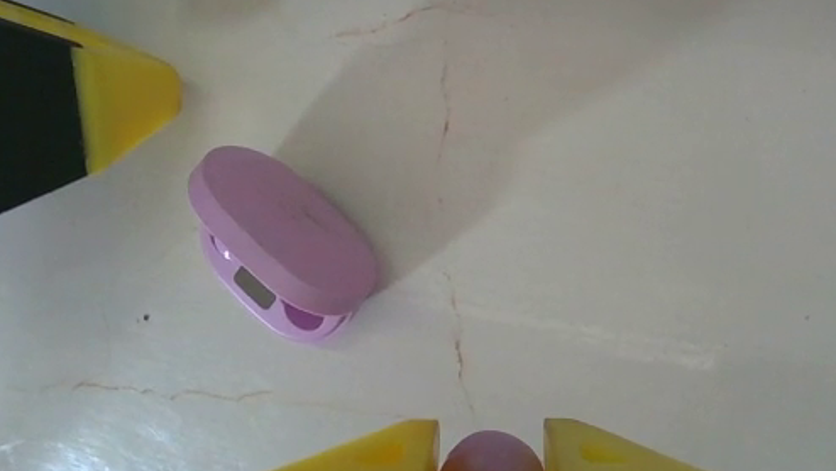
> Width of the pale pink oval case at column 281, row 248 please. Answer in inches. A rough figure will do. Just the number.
2
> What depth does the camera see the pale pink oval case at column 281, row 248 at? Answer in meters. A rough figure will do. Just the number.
0.18
